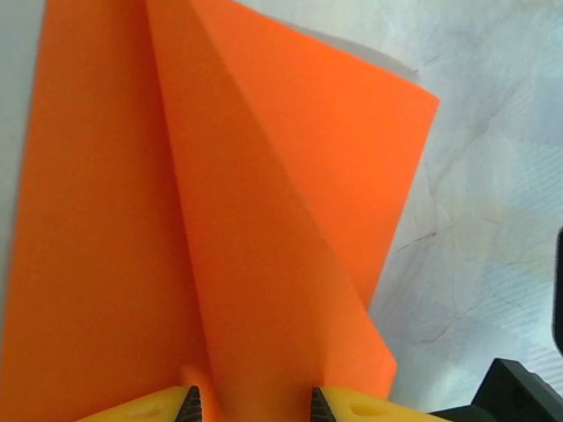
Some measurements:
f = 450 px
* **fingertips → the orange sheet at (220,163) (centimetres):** 5
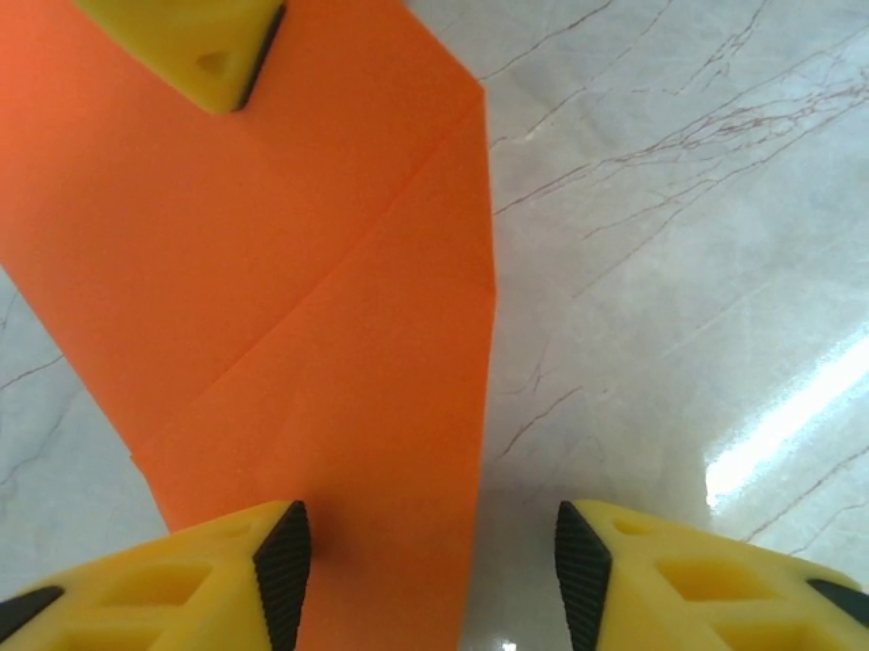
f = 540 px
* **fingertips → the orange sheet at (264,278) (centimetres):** 6
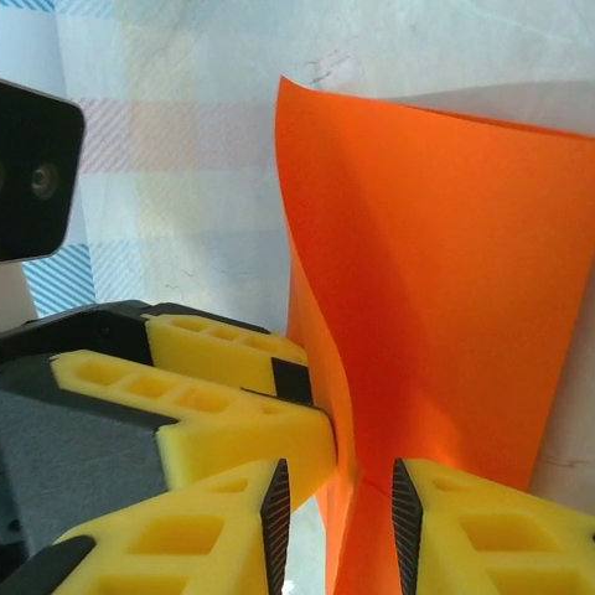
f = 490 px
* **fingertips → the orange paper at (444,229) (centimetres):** 5
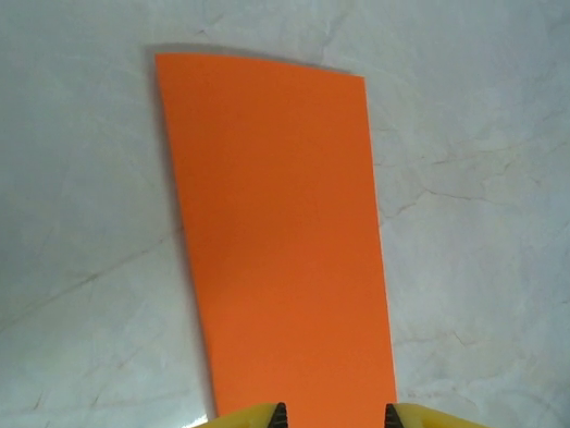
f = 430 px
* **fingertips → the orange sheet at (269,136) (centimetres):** 12
